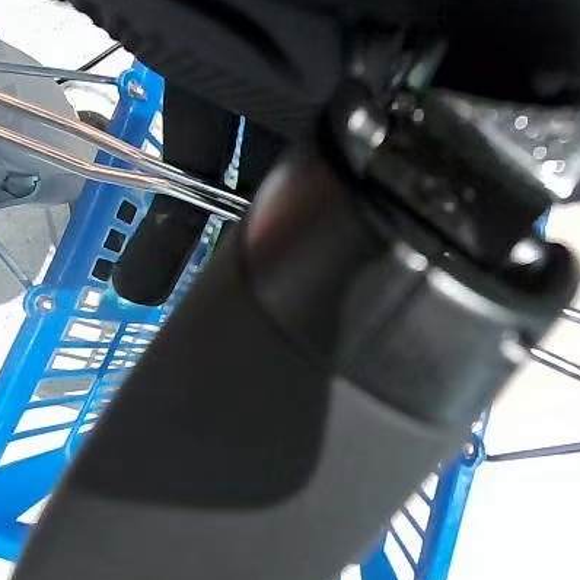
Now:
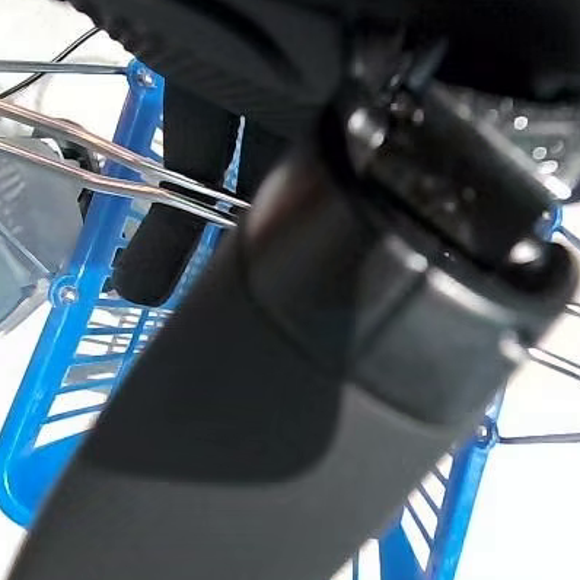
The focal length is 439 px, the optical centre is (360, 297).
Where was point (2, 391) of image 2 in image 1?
out of view
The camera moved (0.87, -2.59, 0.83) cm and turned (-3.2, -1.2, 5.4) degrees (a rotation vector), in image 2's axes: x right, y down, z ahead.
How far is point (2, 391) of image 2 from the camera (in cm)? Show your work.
Same point in image 1: out of view, so can't triangulate
Depth: about 45.7 cm
